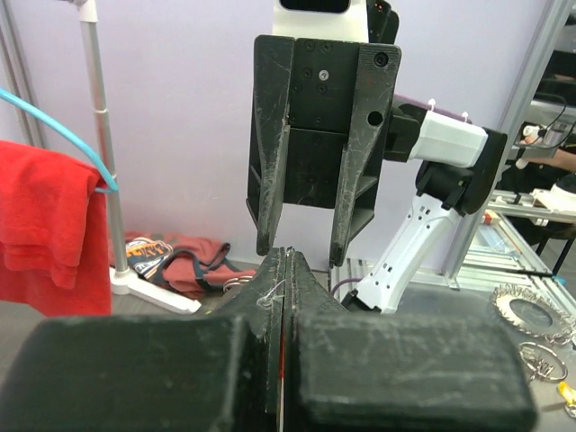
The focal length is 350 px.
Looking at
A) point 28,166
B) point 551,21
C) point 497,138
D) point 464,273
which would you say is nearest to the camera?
point 28,166

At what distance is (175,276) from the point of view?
0.702 metres

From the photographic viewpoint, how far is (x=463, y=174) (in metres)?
0.480

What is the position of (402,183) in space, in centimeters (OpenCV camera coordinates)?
(25.9, -7.8, 79.5)

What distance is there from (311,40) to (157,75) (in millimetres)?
632

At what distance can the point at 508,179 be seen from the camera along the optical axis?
1250 millimetres

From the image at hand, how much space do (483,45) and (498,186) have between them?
2.566 ft

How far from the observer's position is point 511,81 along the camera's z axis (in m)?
0.662

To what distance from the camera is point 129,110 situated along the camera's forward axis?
0.769 m

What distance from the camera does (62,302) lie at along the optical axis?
47.9 cm

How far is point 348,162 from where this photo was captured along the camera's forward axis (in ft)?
0.578

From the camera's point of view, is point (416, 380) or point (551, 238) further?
point (551, 238)

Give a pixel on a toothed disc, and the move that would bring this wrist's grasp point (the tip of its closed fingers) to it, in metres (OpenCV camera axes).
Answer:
(522,307), offset (0.532, 0.186, 0.638)

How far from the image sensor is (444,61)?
2.159 ft

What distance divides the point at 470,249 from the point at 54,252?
0.972 meters

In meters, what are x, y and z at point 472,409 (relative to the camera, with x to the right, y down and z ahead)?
(0.016, 0.017, 0.030)

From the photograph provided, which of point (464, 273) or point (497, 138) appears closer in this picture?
point (497, 138)

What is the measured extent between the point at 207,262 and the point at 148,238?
15.6 cm
